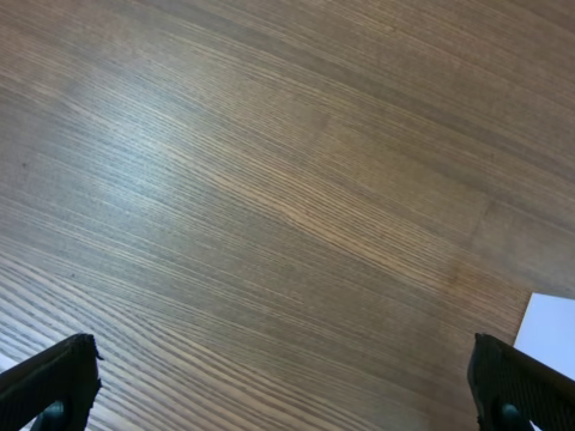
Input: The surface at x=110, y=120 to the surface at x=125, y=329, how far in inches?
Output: Approximately 6.7 in.
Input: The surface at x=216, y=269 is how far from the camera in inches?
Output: Approximately 12.5 in.
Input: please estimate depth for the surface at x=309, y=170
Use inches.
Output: Approximately 13.1 in.
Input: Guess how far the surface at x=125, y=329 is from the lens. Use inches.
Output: Approximately 12.0 in.
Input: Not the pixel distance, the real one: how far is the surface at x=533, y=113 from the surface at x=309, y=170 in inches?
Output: Approximately 8.6 in.
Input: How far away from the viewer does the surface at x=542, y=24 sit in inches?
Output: Approximately 14.5 in.
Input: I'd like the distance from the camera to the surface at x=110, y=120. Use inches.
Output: Approximately 12.5 in.
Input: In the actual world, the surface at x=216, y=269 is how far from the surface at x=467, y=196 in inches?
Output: Approximately 9.0 in.
